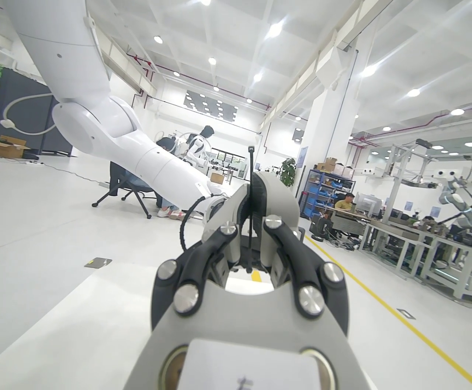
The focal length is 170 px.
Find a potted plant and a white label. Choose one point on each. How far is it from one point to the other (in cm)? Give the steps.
Potted plant: pixel (287, 172), depth ≈ 594.6 cm
White label: pixel (214, 365), depth ≈ 4.6 cm
Offset in the image plane ≈ 143.2 cm
Depth offset = 594.6 - 4.6 = 590.0 cm
Distance = √(offset in the image plane² + depth offset²) = √(143.2² + 590.0²) = 607.1 cm
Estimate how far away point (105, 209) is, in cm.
210.4
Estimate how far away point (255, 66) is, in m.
5.604
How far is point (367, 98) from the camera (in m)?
5.399
